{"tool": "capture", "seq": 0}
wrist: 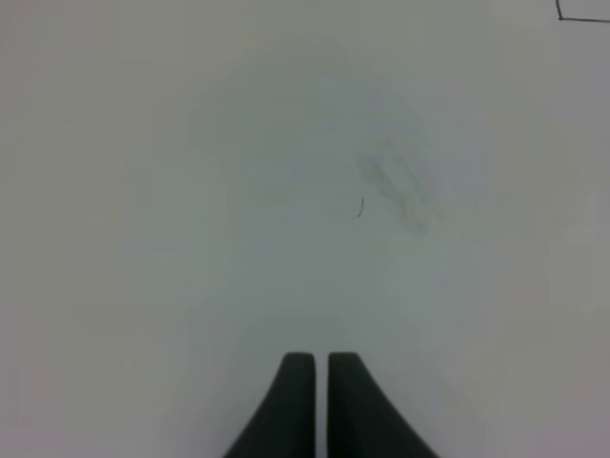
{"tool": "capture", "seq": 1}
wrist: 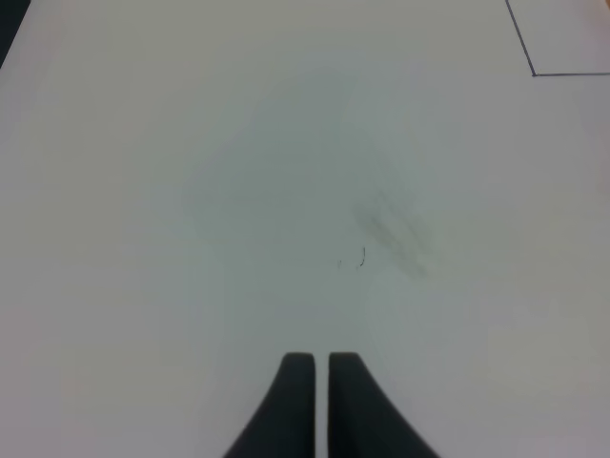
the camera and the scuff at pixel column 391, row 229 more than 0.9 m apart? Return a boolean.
false
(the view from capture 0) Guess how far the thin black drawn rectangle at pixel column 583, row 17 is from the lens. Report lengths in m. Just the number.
0.455
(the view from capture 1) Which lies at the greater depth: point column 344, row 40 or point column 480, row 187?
point column 344, row 40
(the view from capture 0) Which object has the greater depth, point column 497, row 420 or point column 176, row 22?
point column 176, row 22
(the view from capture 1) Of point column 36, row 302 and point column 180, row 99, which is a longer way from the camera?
point column 180, row 99
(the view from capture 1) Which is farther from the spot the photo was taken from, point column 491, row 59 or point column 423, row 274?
point column 491, row 59
